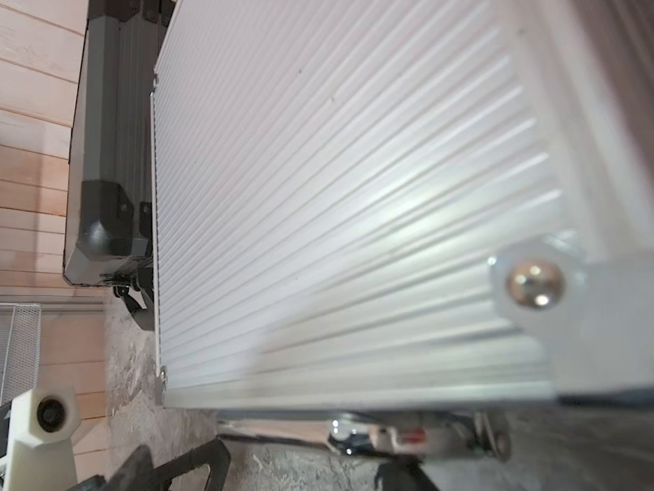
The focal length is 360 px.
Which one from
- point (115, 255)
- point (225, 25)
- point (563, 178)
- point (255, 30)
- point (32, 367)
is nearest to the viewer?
point (563, 178)

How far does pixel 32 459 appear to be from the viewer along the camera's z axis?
185 mm

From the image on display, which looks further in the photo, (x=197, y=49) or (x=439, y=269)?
(x=197, y=49)

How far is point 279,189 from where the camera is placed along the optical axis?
0.326 ft

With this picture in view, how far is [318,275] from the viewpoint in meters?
0.085

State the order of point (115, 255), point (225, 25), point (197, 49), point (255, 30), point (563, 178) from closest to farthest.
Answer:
point (563, 178) → point (255, 30) → point (225, 25) → point (197, 49) → point (115, 255)

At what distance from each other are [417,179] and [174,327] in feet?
0.490

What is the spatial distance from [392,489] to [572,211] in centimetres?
7.1

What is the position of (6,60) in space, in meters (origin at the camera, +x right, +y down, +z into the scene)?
(-0.439, -0.238, 0.444)

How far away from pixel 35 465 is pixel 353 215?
24.3 centimetres

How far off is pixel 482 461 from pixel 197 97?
17.1 cm

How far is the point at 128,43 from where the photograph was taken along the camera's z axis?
267 mm

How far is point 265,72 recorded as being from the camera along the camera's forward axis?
109 millimetres

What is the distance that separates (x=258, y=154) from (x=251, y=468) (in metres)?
0.203

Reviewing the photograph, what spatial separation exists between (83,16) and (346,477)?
0.582 m

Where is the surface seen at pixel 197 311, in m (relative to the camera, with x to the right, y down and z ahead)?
(-0.057, 0.027, 0.148)

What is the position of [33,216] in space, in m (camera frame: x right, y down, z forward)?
(-0.575, -0.054, 0.631)

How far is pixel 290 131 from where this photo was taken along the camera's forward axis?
0.318 feet

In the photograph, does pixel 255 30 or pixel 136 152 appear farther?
pixel 136 152

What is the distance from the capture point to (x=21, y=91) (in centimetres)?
47.6

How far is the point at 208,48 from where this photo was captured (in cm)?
15.1

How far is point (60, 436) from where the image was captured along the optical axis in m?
0.199

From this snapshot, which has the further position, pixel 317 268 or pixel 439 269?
pixel 317 268
